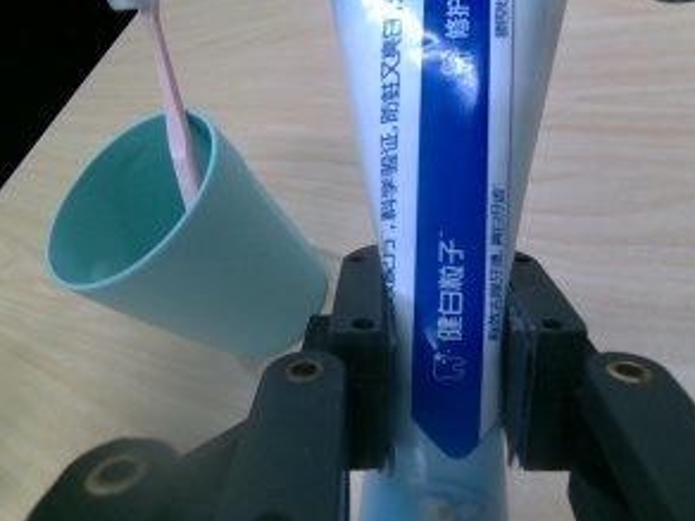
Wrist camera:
1. The surface at [201, 262] — depth?
19.6 centimeters
2. The toothpaste tube near [446, 196] — depth?
8.1 centimeters
3. The surface at [655, 24] — depth?
25.5 centimeters
